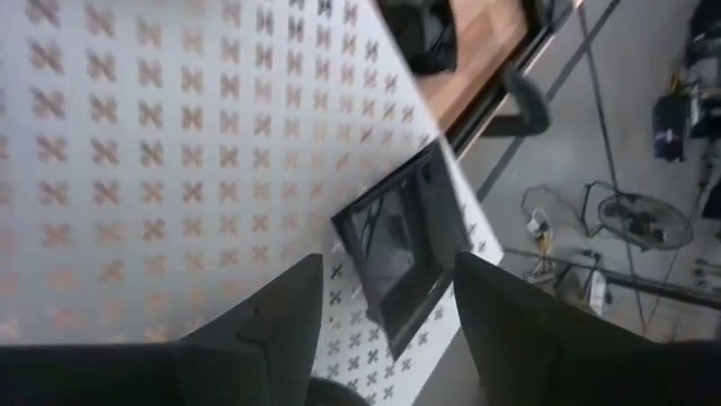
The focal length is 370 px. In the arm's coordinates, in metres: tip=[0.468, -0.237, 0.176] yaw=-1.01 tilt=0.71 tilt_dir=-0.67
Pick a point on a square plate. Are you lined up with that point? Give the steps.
Square plate: at (393, 244)
Spot straight below the gripper: (335, 248)
Gap right in the picture ≈ 0.020 m
Gap up in the picture ≈ 0.000 m
Picture right, in the arm's axes = (cos(yaw), sin(yaw)) = (cos(-1.01), sin(-1.01)) = (0.532, -0.847)
Picture up, in the arm's axes = (-sin(yaw), cos(yaw)) = (0.847, 0.532)
Move = gap right × picture right + gap up × picture up = 0.020 × (0.532, -0.847) + 0.000 × (0.847, 0.532) = (0.011, -0.017) m
Target = tip + move = (0.468, -0.237) + (0.011, -0.017) = (0.479, -0.254) m
Length of the move = √(0.011² + (-0.017)²) = 0.02025 m
Lined up (within 0.02 m)? 0.02025 ≥ 0.02, so no
